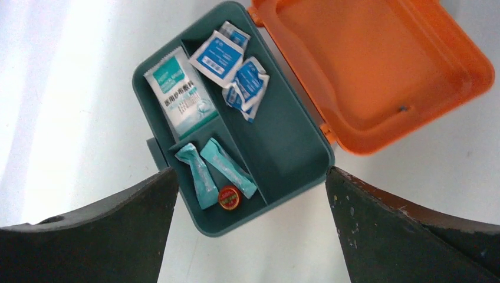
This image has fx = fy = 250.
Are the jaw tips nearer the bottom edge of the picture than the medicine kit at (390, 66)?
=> yes
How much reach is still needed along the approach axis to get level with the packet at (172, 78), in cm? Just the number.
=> 16.2
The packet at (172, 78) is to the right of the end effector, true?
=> no
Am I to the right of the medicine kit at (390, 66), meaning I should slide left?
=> no
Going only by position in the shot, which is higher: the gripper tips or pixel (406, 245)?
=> the gripper tips
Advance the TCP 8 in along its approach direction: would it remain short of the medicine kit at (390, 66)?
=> no
